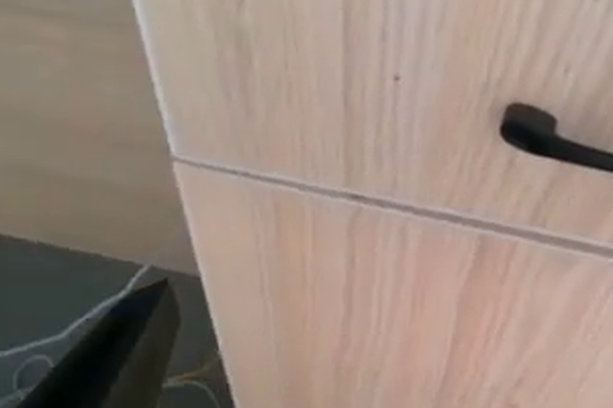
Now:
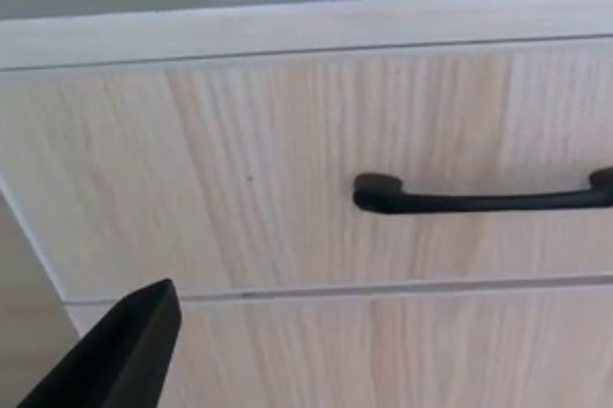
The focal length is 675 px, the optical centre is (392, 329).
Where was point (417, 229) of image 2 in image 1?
[556, 176]
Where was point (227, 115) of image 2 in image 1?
[395, 3]
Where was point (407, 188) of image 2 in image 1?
[560, 131]
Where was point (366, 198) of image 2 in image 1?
[513, 130]
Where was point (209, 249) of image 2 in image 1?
[333, 141]
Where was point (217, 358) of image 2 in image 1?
[308, 250]
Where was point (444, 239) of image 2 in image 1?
[580, 193]
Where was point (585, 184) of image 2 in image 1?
out of view
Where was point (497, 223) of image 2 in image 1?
out of view
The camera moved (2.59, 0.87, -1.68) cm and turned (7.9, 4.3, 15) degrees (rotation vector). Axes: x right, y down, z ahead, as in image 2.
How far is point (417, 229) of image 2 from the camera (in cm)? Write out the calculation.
Match in image 1: (556, 176)
Lens distortion: small
With the camera's turn undone = (556, 176) rotated by (-7.9, -4.3, -15) degrees = (469, 243)
Parallax in x = 469 - 417 = 52 px
Pixels from centre = 469 - 392 = 77 px
Depth = (focal length × move right - pixels from centre × move ahead) / parallax = (675 × 2.59 - 77 × (-1.68)) / 52 = (1748.25 - (-129.36)) / 52 = 1877.61 / 52 = 36.1 cm
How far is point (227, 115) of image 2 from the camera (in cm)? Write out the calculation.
Match in image 1: (395, 3)
Lens distortion: small
With the camera's turn undone = (395, 3) rotated by (-7.9, -4.3, -15) degrees = (277, 125)
Parallax in x = 277 - 227 = 50 px
Pixels from centre = 277 - 392 = -115 px
Depth = (focal length × move right - pixels from centre × move ahead) / parallax = (675 × 2.59 - (-115) × (-1.68)) / 50 = (1748.25 - 193.2) / 50 = 1555.05 / 50 = 31.1 cm
